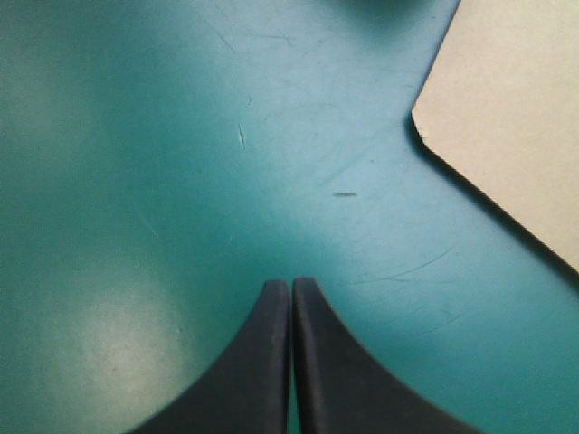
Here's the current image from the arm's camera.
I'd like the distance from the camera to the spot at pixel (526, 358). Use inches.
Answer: 6.9 inches
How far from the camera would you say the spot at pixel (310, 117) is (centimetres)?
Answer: 19.2 centimetres
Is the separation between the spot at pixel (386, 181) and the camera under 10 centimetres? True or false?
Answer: false
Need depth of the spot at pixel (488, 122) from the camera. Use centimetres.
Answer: 18.7 centimetres
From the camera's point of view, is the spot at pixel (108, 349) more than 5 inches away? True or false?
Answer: true
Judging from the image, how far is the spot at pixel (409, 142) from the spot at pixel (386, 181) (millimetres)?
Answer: 19 millimetres
